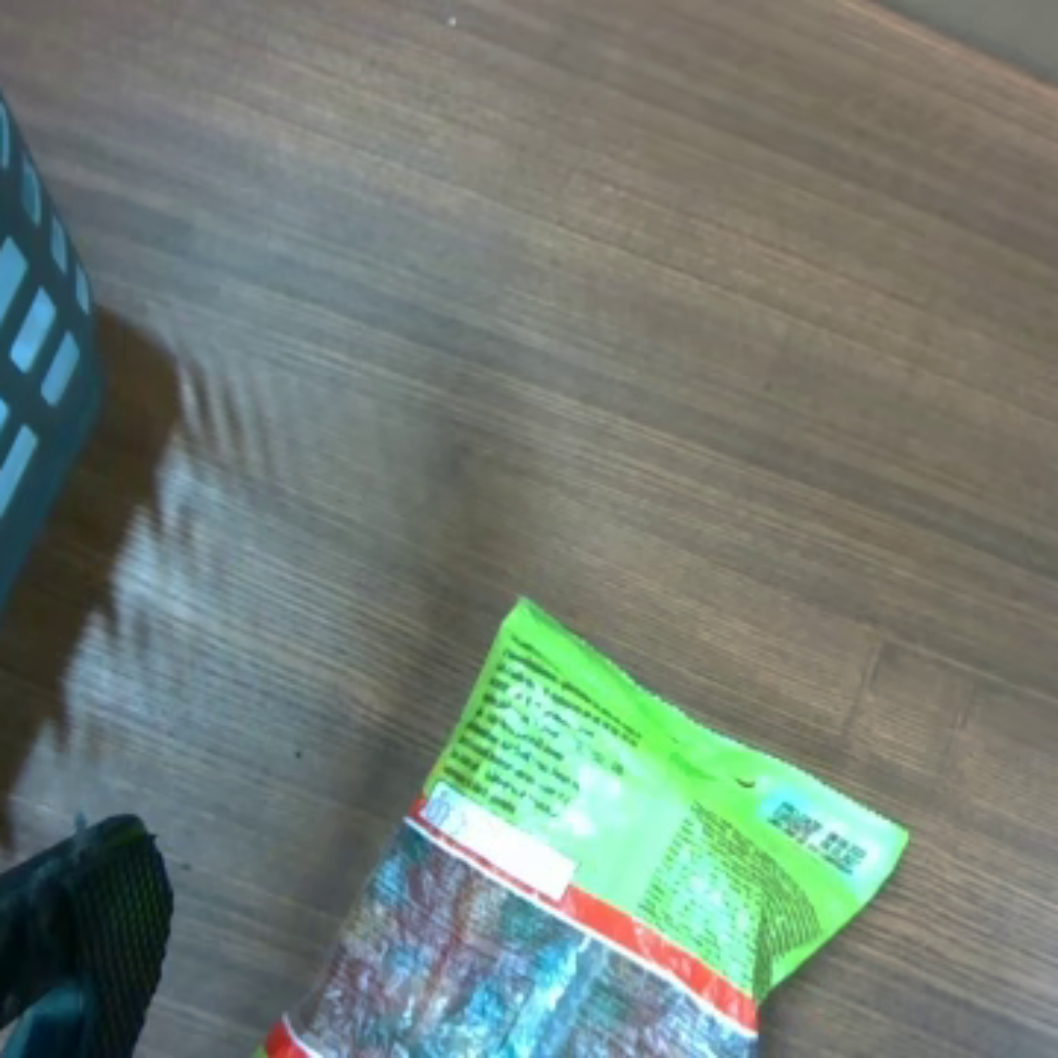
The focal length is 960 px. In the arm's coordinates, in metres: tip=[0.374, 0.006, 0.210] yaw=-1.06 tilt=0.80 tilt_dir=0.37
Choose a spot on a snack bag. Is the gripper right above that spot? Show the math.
Snack bag: pixel (627, 868)
Spot straight below the gripper: (543, 863)
Error right in the picture ≈ 0.024 m
Error up in the picture ≈ -0.002 m
Picture right, in the arm's axes = (cos(yaw), sin(yaw)) = (cos(-1.06), sin(-1.06)) = (0.489, -0.872)
Picture up, in the arm's axes = (-sin(yaw), cos(yaw)) = (0.872, 0.489)
Move = error right × picture right + error up × picture up = 0.024 × (0.489, -0.872) + (-0.002) × (0.872, 0.489) = (0.010, -0.022) m
New position = tip + move = (0.374, 0.006) + (0.010, -0.022) = (0.384, -0.016) m
Length of the move = √(0.010² + (-0.022)²) = 0.024 m
Lined up (within 0.02 m)? 0.024 ≥ 0.02, so no
